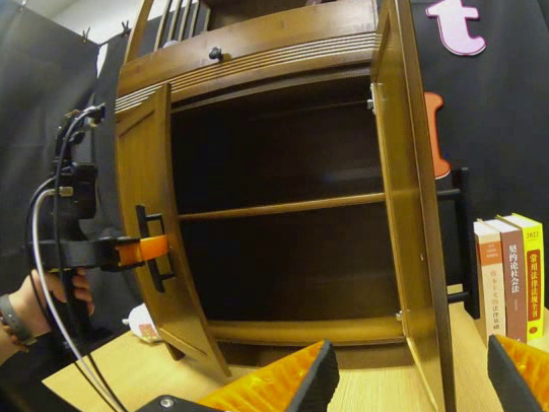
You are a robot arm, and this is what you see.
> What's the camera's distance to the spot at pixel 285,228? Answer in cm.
around 93.3 centimeters
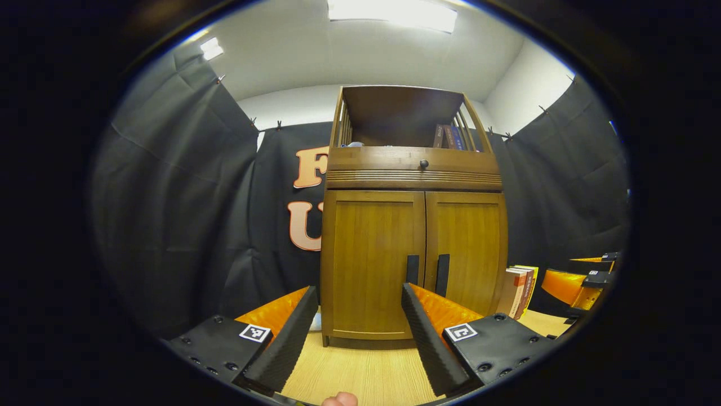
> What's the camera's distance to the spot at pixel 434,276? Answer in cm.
around 44.3 centimeters
